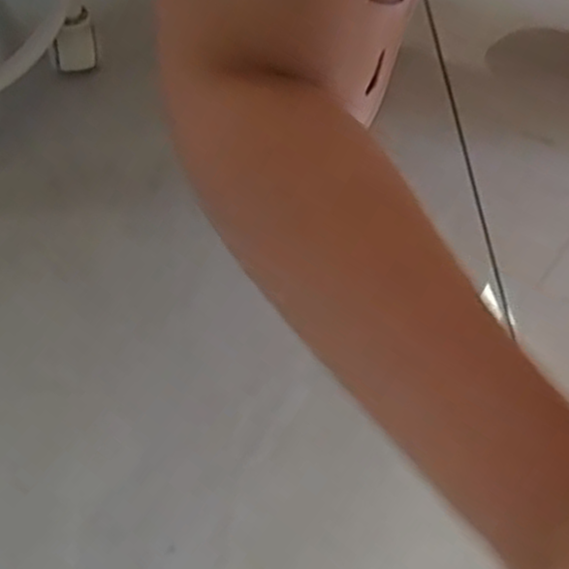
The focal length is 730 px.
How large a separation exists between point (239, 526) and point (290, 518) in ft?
0.104

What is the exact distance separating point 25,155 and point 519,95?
42.3 cm

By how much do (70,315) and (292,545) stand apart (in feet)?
0.680

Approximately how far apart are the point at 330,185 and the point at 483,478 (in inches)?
4.45

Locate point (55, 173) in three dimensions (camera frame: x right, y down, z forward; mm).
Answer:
(-176, -85, 542)

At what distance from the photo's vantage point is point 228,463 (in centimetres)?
47.1

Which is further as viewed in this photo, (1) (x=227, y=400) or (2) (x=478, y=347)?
(1) (x=227, y=400)

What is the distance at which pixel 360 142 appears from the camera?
0.282 meters

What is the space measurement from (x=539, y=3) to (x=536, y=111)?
142mm

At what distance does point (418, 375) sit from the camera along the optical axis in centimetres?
27.9

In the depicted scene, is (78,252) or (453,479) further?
(78,252)

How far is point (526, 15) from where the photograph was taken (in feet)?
2.415

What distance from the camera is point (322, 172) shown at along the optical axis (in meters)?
0.281

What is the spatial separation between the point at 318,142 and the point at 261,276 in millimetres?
55

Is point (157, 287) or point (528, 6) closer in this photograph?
point (157, 287)

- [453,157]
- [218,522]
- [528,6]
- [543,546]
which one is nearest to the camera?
[543,546]

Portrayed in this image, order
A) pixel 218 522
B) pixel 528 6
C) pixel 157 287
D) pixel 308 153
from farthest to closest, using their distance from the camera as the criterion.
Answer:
1. pixel 528 6
2. pixel 157 287
3. pixel 218 522
4. pixel 308 153

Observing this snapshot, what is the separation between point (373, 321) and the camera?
11.24 inches

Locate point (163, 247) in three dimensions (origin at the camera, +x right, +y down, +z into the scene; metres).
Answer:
(-0.089, -0.027, 0.529)

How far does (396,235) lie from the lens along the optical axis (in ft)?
0.944

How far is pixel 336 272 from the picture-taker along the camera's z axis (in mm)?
286

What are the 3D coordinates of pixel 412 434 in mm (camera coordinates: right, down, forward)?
(43, 52, 270)

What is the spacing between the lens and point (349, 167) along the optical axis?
0.283 meters
